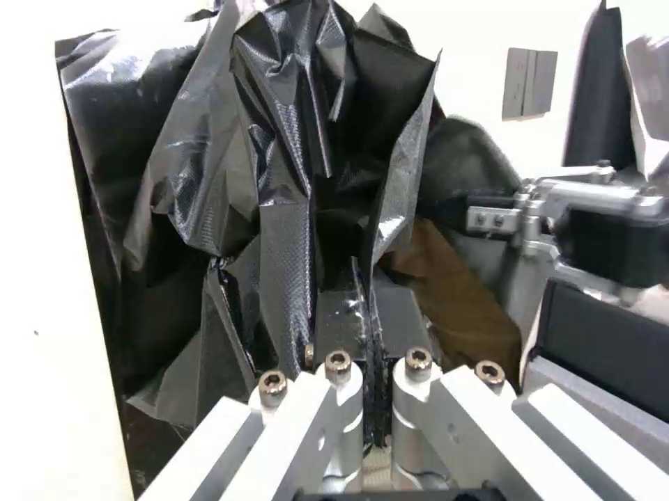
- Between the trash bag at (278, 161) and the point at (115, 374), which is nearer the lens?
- Looks like the trash bag at (278, 161).
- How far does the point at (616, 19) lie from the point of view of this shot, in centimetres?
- About 72.3 cm from the camera.
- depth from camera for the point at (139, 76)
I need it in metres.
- Maybe 0.240 m.
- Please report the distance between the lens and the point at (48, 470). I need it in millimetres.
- Estimated at 298 mm.
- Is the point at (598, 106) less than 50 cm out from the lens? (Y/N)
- N
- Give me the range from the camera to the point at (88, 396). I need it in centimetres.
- Approximately 30.3 cm.
